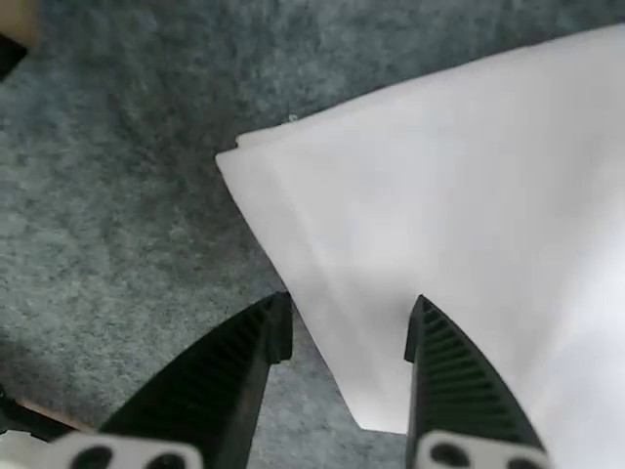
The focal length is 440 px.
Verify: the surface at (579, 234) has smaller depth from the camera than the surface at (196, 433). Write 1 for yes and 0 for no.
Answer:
0
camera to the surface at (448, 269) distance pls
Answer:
134 millimeters.
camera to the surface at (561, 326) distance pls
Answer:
142 millimeters.
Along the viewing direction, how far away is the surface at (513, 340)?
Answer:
146 millimeters.
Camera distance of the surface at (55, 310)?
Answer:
153 millimeters.
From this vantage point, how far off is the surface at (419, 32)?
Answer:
102 millimeters.
